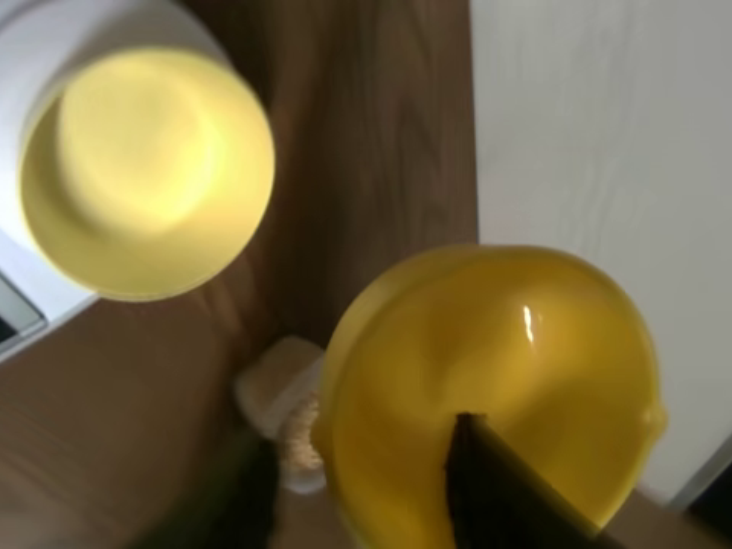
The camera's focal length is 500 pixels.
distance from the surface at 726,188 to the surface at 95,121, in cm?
46.3
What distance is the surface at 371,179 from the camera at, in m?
0.460
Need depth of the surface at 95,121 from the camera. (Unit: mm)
230
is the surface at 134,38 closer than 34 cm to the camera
Yes.
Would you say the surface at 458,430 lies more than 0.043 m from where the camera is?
Yes.
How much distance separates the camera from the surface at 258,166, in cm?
26.4
